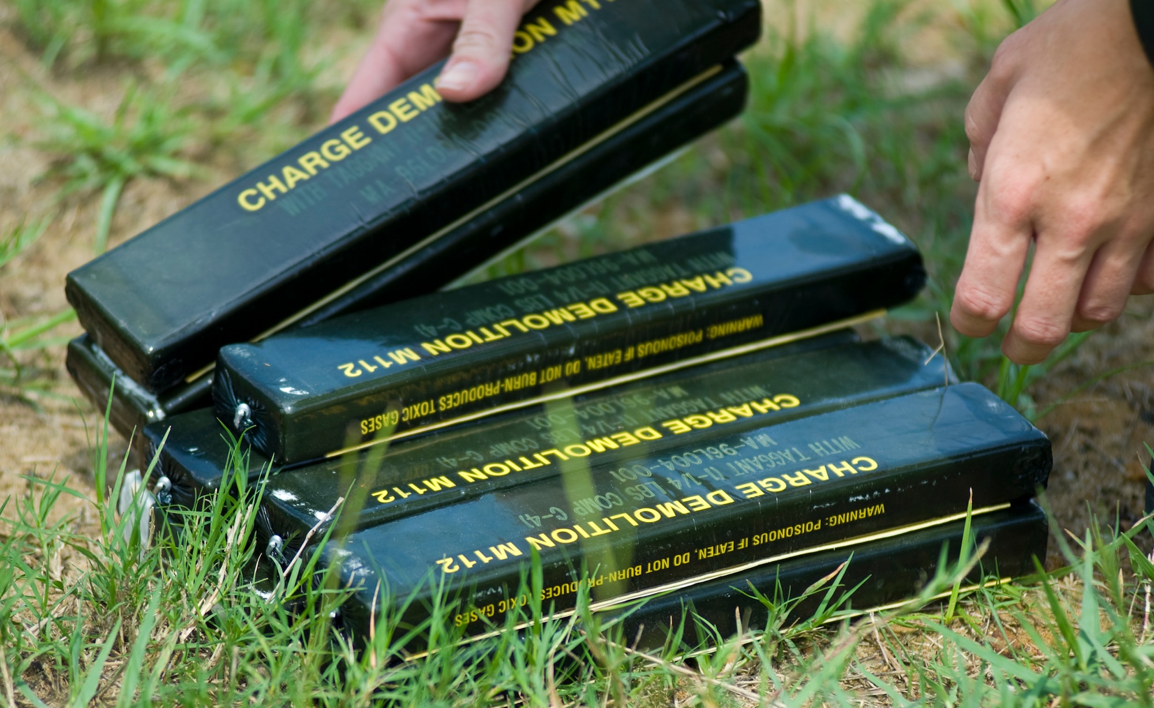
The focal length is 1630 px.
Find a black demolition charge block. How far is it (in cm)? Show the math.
Location: (697, 511)
Edge pixels: (345, 580), (1043, 436)
Span in pixels = sqrt((1043 - 345)**2 + (580 - 436)**2) = 713 px
True span ~ 25.0 cm
Distance from the camera = focal length * true span / span in pixels = 1630 * 25.0 / 713 = 57.2 cm
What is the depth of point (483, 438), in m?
0.609
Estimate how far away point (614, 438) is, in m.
0.605
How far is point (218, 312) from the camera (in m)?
0.618
